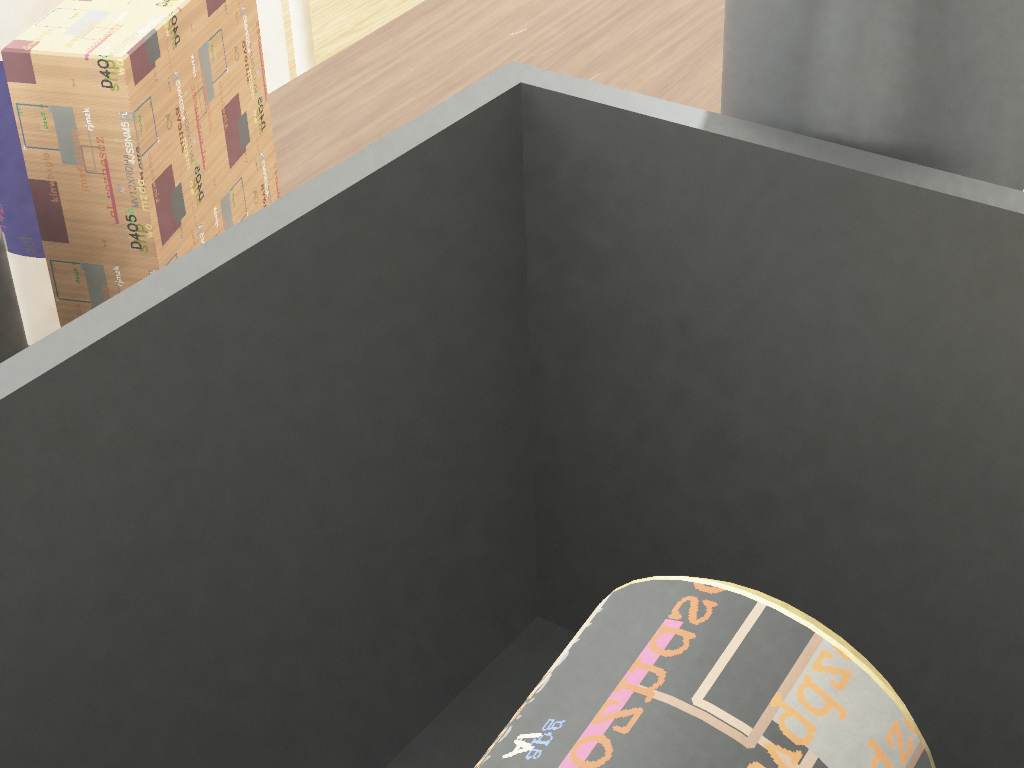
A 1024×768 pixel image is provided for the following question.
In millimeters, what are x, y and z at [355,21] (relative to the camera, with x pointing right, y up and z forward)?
(-246, 570, 2638)

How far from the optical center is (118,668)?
1.111 ft

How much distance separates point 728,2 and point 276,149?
40.2 cm

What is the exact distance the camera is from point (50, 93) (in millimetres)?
467

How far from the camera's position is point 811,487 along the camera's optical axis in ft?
1.31

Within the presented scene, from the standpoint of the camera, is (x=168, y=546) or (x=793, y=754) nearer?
(x=793, y=754)

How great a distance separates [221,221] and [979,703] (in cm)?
27.3

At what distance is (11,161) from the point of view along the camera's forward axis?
0.58 meters

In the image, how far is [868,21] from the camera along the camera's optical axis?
35.3cm

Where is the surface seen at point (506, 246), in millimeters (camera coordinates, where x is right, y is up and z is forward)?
(-1, 34, 411)

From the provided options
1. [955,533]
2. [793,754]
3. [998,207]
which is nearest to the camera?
[793,754]

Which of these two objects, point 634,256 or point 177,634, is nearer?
point 177,634

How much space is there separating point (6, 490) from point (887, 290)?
0.19m

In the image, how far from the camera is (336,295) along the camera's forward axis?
0.36 m

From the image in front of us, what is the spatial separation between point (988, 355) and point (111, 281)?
26.4 cm

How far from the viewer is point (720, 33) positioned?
0.85 metres

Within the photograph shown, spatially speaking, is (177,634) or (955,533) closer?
(177,634)

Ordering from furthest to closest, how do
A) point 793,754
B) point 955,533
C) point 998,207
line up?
1. point 955,533
2. point 998,207
3. point 793,754

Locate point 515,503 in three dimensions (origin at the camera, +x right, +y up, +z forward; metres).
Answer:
(0.001, -0.032, 0.455)

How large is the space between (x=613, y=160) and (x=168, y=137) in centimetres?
15.9

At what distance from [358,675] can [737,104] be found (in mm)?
166

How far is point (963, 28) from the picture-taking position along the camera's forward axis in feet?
1.16

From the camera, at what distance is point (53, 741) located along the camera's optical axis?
0.33 meters
